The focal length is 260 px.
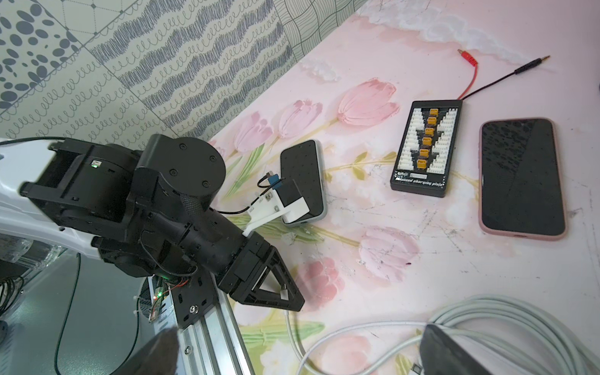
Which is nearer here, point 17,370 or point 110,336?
point 110,336

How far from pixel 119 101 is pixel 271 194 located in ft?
1.437

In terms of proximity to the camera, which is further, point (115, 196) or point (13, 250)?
point (13, 250)

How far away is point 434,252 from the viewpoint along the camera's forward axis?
1.013 feet

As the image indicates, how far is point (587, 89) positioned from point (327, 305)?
1.379ft

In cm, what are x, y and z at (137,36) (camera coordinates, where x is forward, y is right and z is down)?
(49.7, -31.3, -27.1)

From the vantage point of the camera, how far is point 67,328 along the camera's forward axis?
1.590 ft

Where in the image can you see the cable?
[489,312]

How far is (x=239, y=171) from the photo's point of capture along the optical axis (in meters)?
0.525

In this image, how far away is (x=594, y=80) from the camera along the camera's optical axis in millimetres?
340

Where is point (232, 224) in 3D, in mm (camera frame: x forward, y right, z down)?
(295, -79, 40)

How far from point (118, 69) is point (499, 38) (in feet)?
2.265

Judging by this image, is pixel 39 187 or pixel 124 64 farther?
pixel 124 64

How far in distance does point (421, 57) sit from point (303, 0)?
1.061 feet

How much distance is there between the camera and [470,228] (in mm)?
307

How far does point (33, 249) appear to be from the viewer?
23.56 inches

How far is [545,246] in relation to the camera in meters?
0.272

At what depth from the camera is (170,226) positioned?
0.870 feet
